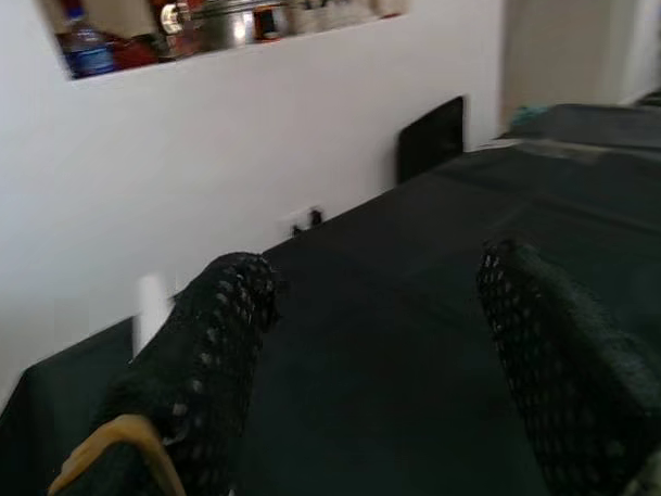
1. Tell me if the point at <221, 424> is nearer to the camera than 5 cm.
no
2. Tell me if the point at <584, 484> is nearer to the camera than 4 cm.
no
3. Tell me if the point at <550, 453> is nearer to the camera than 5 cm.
no
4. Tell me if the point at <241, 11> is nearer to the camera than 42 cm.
no
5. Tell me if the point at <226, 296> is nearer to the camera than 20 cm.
yes
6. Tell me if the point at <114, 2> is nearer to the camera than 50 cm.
no
